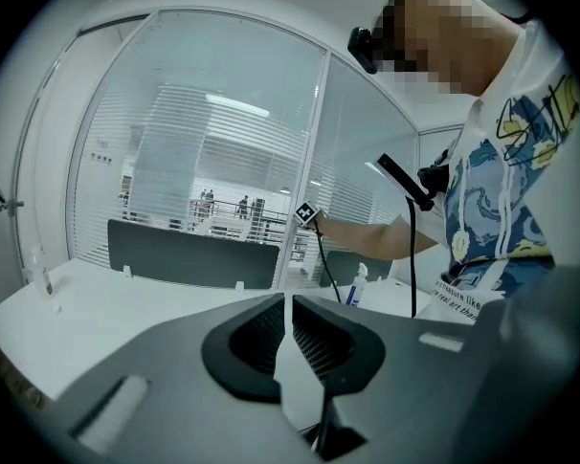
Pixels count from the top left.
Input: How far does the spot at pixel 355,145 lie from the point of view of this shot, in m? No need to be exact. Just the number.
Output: 0.79
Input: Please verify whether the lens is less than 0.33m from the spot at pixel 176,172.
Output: No.
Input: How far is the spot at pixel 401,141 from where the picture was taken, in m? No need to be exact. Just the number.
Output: 0.98
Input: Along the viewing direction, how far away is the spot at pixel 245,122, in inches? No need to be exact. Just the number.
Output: 21
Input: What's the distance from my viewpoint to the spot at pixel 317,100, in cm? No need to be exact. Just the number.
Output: 64
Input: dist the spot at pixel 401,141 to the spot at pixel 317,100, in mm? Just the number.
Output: 930
